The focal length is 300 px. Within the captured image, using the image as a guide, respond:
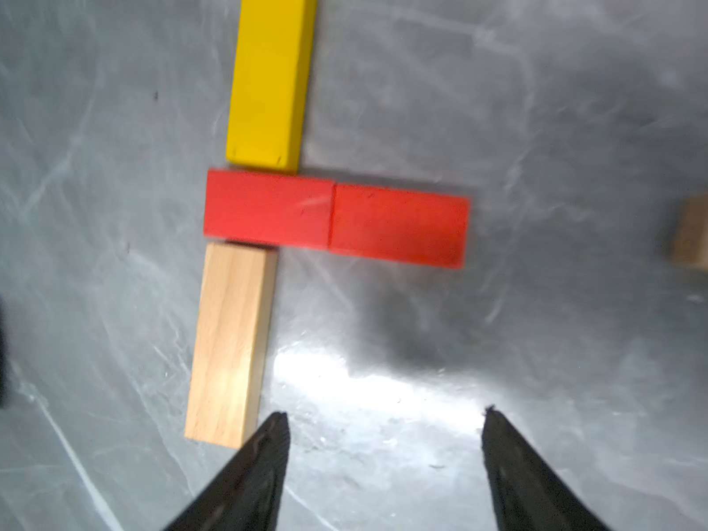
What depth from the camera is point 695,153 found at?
122 millimetres

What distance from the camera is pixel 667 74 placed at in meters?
0.122

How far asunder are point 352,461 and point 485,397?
7.4 cm

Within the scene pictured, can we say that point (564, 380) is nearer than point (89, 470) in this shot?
Yes

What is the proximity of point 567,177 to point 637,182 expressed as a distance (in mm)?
30

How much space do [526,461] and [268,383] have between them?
0.407 ft

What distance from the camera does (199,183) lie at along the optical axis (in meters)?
0.159

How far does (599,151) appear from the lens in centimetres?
12.9

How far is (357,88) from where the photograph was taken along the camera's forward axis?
144mm

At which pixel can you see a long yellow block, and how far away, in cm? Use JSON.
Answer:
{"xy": [268, 82], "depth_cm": 13.6}

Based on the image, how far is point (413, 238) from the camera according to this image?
0.130 metres

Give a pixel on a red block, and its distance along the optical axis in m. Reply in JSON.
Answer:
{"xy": [268, 210], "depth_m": 0.138}

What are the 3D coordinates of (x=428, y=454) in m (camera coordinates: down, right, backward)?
(0.088, 0.038, -0.147)

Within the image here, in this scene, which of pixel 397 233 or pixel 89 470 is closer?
pixel 397 233

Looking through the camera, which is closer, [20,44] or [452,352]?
[452,352]

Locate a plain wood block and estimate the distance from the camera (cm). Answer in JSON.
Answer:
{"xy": [229, 344], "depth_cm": 14.5}

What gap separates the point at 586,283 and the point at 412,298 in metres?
0.081

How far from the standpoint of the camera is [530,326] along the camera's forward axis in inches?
5.41

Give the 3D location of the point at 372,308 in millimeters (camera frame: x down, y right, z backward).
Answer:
(20, 10, -148)

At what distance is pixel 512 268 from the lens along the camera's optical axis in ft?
0.451
